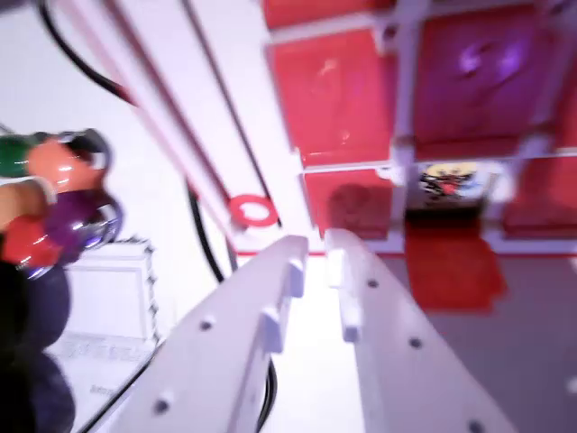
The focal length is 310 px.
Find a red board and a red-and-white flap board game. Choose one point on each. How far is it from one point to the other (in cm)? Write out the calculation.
Red board: at (335, 83), depth ≈ 7.3 cm
Red-and-white flap board game: at (375, 119), depth ≈ 8.0 cm
Gap across the image ≈ 1.3 cm
Depth gap = 8.0 − 7.3 = 0.7 cm
Distance = √(gap across the image² + depth gap²) = √(1.3² + 0.7²) = 1.5 cm
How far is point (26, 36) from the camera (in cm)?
17.3
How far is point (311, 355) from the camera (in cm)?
15.1
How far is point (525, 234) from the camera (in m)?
0.106
